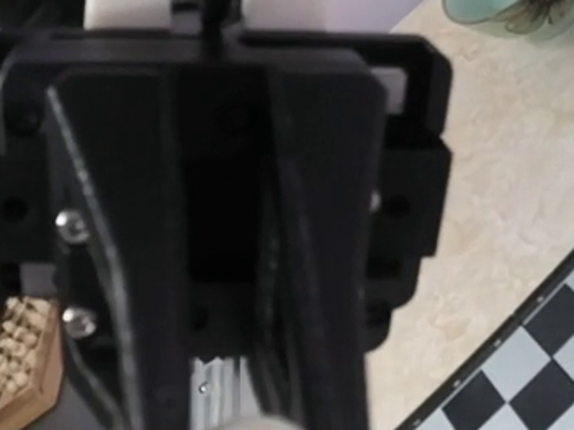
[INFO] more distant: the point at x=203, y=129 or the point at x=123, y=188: the point at x=203, y=129
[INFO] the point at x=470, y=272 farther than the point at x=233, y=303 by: 35.5cm
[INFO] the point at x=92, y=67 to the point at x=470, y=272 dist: 41.7cm
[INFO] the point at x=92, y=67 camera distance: 14.3cm
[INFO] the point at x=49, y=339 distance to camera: 93.5cm
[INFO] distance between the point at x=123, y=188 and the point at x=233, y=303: 5.5cm
